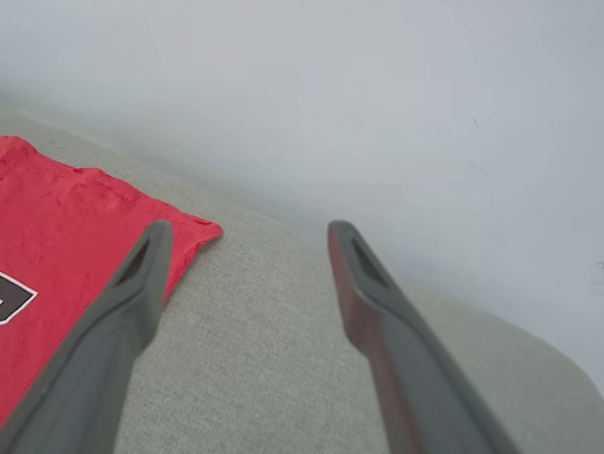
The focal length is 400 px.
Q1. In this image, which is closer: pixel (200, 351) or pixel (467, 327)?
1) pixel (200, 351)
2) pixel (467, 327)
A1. 1

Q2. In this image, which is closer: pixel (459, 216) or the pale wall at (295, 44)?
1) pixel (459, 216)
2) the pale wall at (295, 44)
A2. 2

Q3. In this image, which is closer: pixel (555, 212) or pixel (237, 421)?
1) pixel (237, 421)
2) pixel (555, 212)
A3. 1

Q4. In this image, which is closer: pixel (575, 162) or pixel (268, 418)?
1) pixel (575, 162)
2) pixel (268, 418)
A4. 2

